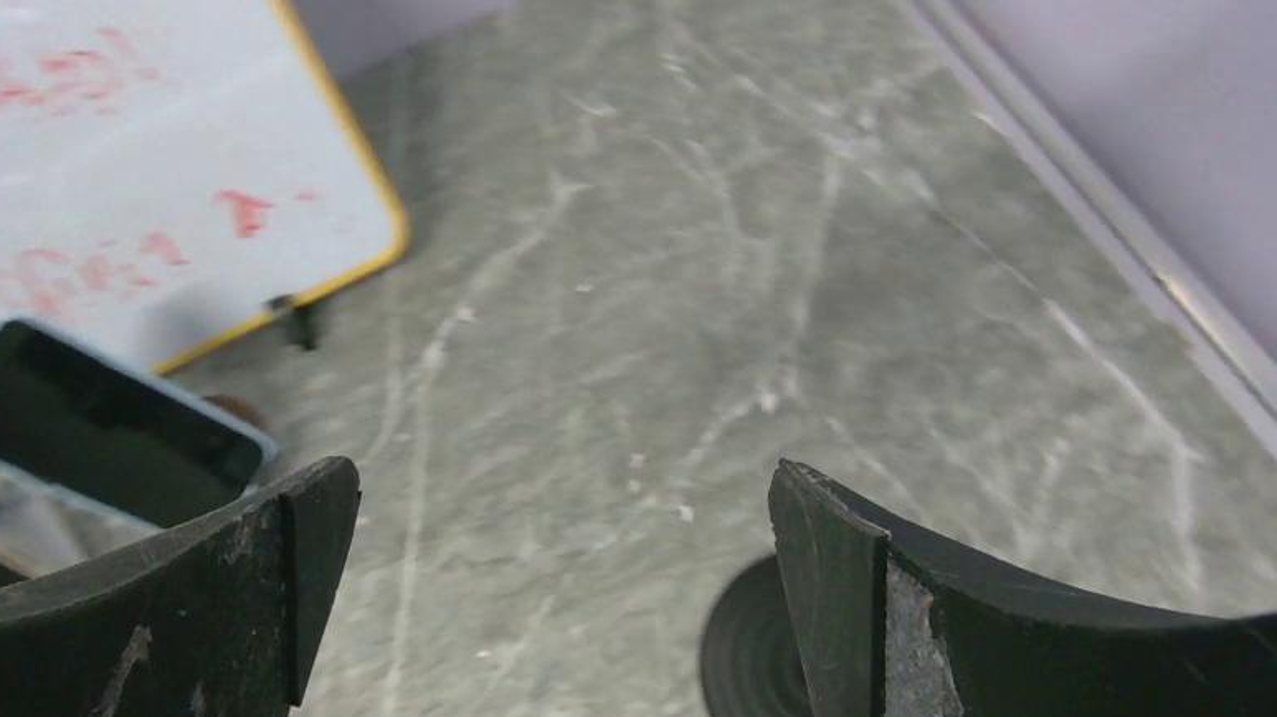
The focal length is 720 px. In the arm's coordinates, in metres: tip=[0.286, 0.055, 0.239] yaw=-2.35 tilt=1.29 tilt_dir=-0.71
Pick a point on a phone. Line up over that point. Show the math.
Phone: at (88, 425)
Spot straight below the gripper: (684, 612)
Error right in the picture ≈ -0.298 m
Error up in the picture ≈ 0.091 m
Picture right, in the arm's axes = (cos(yaw), sin(yaw)) = (cos(-2.35), sin(-2.35)) = (-0.703, -0.711)
Picture up, in the arm's axes = (-sin(yaw), cos(yaw)) = (0.711, -0.703)
Move = error right × picture right + error up × picture up = -0.298 × (-0.703, -0.711) + 0.091 × (0.711, -0.703) = (0.274, 0.148) m
Target = tip + move = (0.286, 0.055) + (0.274, 0.148) = (0.560, 0.203) m
Length of the move = √(0.274² + 0.148²) = 0.311 m
Already lined up (within 0.02 m)? 0.311 ≥ 0.02, so no
